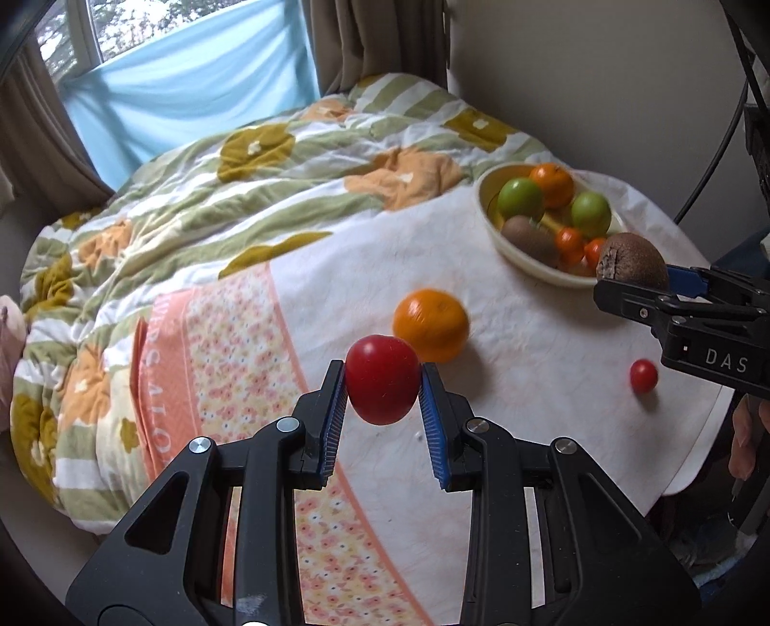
If a wiper moved leftward across the whole photo, which would it pass later, the red tomato located at [383, 372] or the kiwi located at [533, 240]?
=> The red tomato
Suppose a cable pulls the kiwi and the red tomato located at [383, 372] toward the lens at the same speed. Does the kiwi arrive first?
=> No
Does moving the kiwi to the image centre require increasing its x-coordinate?
=> No
If an object at the centre and the cloth located at [239, 66] were listed from left to right, would the cloth located at [239, 66] be listed before or after the centre object?
=> Before
Where would you grab the cloth located at [239, 66], its right or left side, to pull it out toward the nearest side edge of the image?
=> Left
If pixels are streamed from the bottom row upward, does the kiwi arrive after the red tomato located at [383, 372]?
=> Yes
